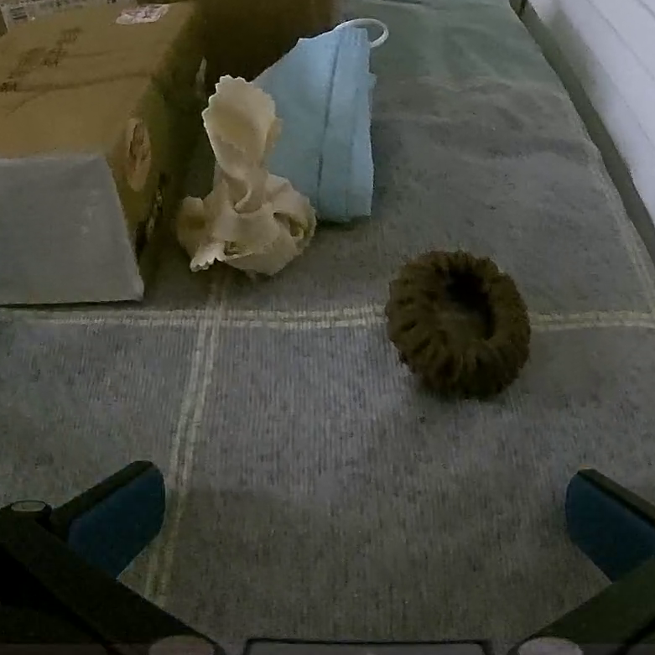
Which of the cream ruffled scrunchie @ column 243, row 197 or the dark brown scrunchie @ column 461, row 335 has the larger y coordinate if y increases upward in the image?
Answer:
The cream ruffled scrunchie
Which side edge of the image, right or left, would the dark brown scrunchie @ column 461, row 335 reach first if pushed sideways along the shortest route out?
Answer:
Right
A box must be placed so both the cream ruffled scrunchie @ column 243, row 197 and the dark brown scrunchie @ column 461, row 335 are to its right in the image. Which one should it sit just beside, the dark brown scrunchie @ column 461, row 335 or the cream ruffled scrunchie @ column 243, row 197?
Answer:
The cream ruffled scrunchie
